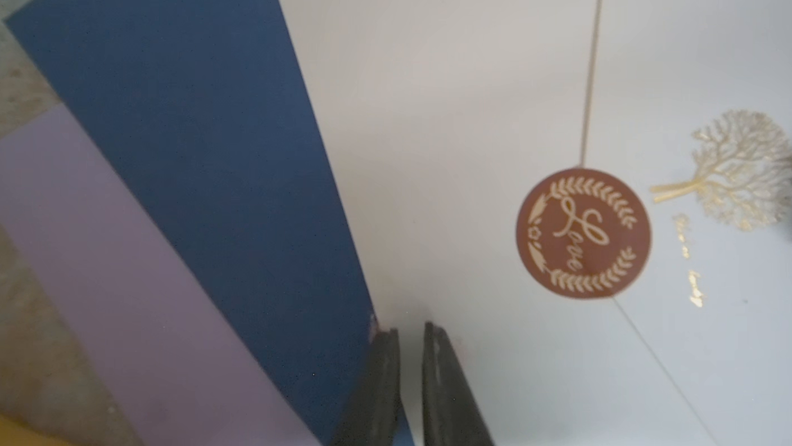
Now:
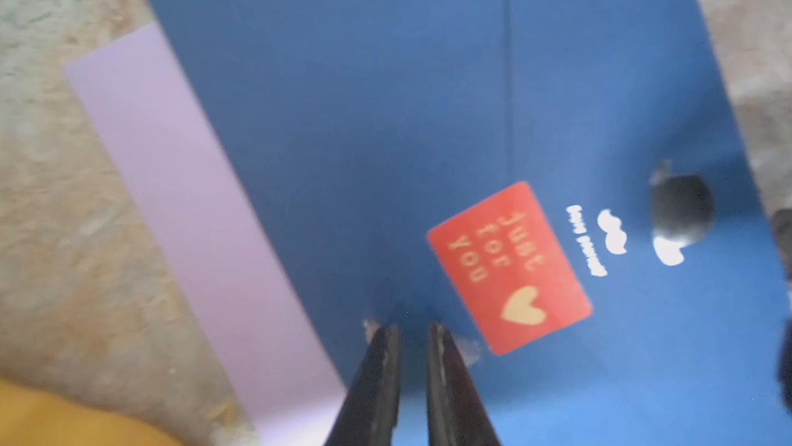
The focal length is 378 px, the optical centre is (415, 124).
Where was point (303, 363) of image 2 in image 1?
[247, 393]
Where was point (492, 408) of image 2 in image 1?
hidden
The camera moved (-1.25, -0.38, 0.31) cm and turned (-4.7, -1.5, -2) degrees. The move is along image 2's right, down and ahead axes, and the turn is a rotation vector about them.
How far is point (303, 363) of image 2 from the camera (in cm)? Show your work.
Same point in image 1: (247, 393)
Lens distortion: small, but non-square pixels can throw off triangulation
Depth by eye ~ 9.5 cm
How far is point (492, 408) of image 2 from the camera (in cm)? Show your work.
Same point in image 1: hidden, so can't triangulate
Depth by eye ~ 9.9 cm
